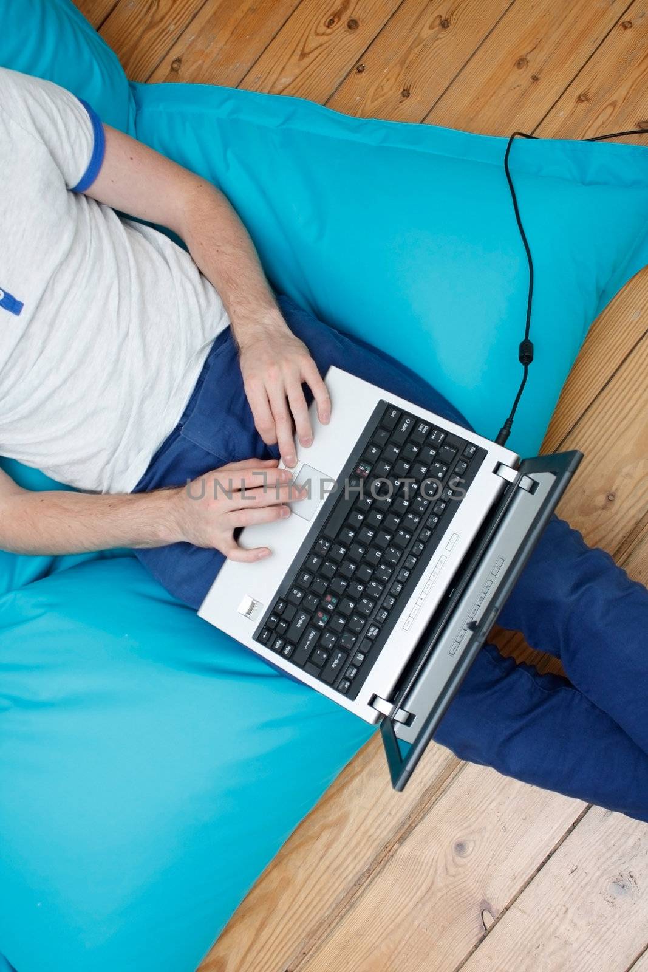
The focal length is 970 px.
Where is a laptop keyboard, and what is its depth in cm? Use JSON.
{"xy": [370, 547], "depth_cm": 100.6}
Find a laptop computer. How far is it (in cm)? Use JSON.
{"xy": [388, 560], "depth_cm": 100.0}
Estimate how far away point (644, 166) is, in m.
1.181
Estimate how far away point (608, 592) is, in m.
1.090
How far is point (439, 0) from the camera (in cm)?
137.6
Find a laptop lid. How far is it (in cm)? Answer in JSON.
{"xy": [471, 609], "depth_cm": 97.4}
